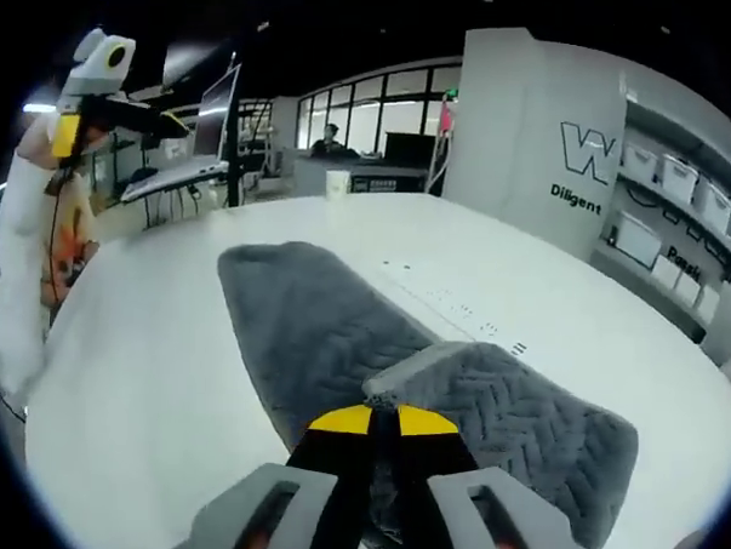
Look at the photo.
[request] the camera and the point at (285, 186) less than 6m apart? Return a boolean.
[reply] True
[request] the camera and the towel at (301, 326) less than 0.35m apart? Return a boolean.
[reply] True
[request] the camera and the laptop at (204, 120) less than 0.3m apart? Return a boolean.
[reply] False
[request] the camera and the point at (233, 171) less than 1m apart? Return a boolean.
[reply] True
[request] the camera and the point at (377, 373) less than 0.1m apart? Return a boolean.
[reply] False
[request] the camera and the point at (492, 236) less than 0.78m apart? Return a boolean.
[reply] True
